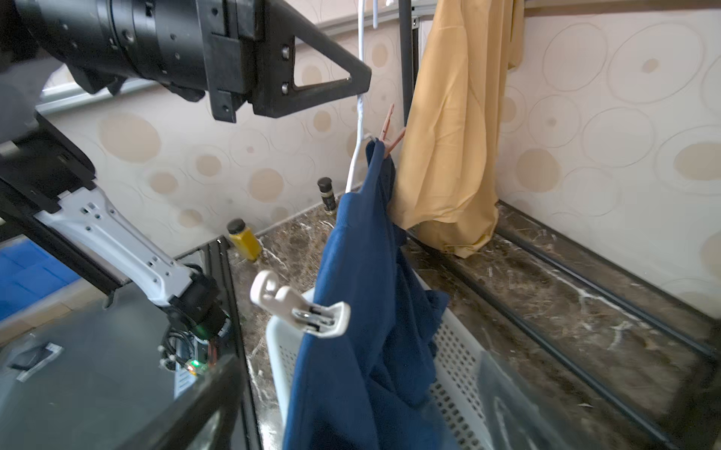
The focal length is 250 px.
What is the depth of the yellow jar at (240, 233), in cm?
65.3
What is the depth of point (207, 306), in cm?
47.7
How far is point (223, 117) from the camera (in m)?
0.164
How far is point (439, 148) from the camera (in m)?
0.262
